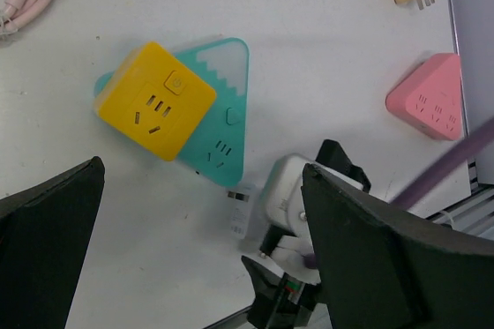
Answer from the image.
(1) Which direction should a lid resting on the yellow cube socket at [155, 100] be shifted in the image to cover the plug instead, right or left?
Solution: Right
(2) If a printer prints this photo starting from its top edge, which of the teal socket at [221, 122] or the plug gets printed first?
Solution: The teal socket
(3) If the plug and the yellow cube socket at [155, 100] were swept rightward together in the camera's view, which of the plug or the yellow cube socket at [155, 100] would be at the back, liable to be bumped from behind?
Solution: The yellow cube socket
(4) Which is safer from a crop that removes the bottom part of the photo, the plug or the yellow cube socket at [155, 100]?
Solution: The yellow cube socket
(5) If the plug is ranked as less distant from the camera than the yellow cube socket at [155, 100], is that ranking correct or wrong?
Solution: Wrong
